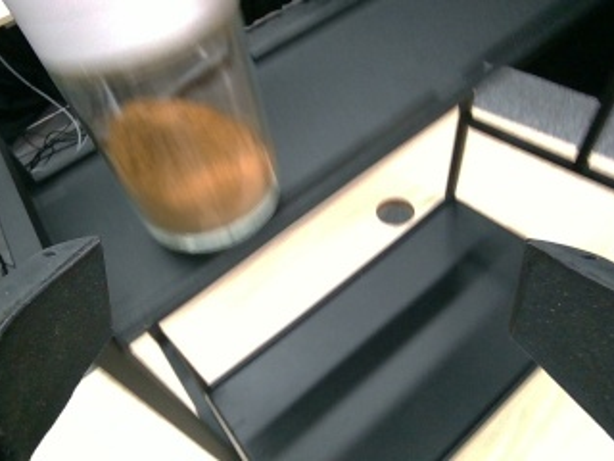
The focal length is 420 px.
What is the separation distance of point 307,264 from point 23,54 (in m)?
1.78

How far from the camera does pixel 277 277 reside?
570 millimetres

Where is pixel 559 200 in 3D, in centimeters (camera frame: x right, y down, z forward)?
(34.5, -4.1, 60.1)

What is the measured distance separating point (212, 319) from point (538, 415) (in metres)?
0.37

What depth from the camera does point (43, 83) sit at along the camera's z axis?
1.75m

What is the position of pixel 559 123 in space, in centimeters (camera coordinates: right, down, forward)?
(81.0, -34.4, 141.3)

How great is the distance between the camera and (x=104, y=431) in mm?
450

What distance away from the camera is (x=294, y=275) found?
569mm

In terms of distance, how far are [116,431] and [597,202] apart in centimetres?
67.5

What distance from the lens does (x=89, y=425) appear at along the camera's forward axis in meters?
0.46

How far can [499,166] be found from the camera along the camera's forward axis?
2.152ft

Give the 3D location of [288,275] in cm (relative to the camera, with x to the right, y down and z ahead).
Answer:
(-2.6, 6.2, 57.0)

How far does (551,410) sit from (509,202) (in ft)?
0.94

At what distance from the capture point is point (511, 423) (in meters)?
0.42

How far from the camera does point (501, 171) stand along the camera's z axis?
0.65 meters

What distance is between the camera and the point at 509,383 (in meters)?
0.43
